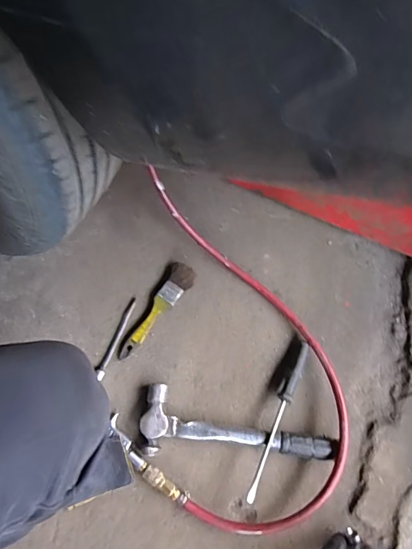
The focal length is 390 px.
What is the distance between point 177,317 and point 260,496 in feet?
0.963

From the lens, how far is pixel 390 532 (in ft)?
1.812

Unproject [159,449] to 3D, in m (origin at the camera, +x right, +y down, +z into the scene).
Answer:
(-0.067, 0.256, 0.577)

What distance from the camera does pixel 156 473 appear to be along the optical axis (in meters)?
0.561

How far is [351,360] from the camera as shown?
2.123 ft

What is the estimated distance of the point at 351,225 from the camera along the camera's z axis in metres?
0.687

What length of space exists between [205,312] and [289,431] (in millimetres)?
222

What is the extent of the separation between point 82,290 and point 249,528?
442mm

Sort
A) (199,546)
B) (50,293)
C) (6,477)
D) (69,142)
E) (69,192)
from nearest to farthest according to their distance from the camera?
(6,477)
(69,142)
(69,192)
(199,546)
(50,293)

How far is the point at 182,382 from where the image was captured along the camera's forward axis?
0.624m

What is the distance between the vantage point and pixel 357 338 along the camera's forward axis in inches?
25.87

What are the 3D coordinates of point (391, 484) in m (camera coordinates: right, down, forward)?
(0.269, 0.305, 0.572)

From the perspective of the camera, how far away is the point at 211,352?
0.643m

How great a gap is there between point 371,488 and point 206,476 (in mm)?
239

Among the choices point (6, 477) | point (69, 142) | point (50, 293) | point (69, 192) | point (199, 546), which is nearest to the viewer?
point (6, 477)

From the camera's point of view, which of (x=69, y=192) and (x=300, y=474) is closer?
(x=69, y=192)

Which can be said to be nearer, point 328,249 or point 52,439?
point 52,439

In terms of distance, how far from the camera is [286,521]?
53.4cm

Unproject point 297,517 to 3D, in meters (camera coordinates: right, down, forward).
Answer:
(0.123, 0.327, 0.532)

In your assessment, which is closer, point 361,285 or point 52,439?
point 52,439

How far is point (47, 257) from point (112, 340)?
0.193 metres

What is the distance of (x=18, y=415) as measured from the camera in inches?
12.11

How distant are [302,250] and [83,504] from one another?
524mm
